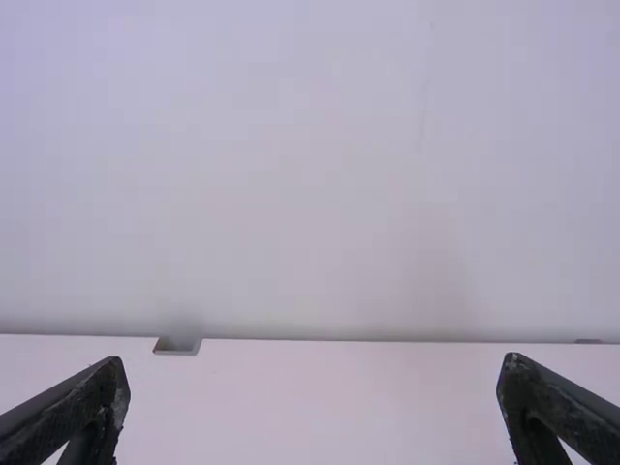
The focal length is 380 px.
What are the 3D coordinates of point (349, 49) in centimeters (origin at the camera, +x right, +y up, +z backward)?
(4.0, 19.7, -39.9)

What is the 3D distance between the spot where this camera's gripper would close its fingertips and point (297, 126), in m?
0.38

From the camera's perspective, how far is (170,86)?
426 mm

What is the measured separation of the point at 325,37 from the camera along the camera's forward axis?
1.296 ft

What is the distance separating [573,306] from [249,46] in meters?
0.53

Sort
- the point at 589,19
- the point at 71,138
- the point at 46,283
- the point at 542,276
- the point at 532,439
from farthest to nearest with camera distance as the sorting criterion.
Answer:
the point at 46,283, the point at 542,276, the point at 71,138, the point at 589,19, the point at 532,439

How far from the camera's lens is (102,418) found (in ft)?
0.28

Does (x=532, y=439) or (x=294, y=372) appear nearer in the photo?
(x=532, y=439)

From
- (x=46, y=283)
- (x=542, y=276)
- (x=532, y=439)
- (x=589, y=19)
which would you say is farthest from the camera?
(x=46, y=283)

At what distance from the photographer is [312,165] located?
453 millimetres

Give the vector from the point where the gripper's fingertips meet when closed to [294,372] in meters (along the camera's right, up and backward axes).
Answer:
(-0.022, -0.141, -0.398)

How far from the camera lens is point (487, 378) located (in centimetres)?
47.4

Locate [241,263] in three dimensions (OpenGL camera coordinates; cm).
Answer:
(-9.5, -3.5, -51.9)

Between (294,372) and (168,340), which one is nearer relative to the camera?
(294,372)

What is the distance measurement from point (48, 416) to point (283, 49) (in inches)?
16.04

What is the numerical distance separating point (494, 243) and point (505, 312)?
0.11m

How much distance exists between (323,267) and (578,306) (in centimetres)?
35.3

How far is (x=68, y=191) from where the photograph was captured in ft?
1.60

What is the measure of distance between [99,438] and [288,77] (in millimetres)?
397

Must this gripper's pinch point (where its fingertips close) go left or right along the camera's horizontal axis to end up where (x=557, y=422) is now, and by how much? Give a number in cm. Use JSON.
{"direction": "right", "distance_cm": 4.7}

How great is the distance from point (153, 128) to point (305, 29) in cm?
20.8

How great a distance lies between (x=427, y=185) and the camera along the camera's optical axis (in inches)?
17.87

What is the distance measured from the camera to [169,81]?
0.42m

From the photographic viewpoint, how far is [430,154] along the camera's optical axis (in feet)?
1.44

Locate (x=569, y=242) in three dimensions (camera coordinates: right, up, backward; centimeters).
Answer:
(32.4, -0.7, -47.3)

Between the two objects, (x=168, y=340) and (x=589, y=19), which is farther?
(x=168, y=340)

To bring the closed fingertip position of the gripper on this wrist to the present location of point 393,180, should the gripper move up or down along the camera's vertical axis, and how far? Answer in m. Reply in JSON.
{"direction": "up", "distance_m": 0.102}
